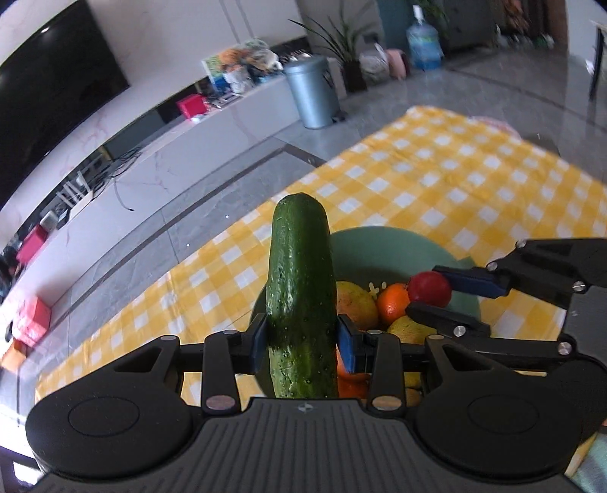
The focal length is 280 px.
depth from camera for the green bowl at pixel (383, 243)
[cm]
Depth: 27.0 cm.
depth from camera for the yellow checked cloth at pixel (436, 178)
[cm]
Depth: 39.8 cm.
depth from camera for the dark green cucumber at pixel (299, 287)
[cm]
Depth: 13.5 cm.
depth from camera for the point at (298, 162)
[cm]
Depth: 132.3 cm.
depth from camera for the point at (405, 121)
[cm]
Depth: 53.0 cm.
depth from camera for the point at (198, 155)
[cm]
Depth: 142.0 cm.
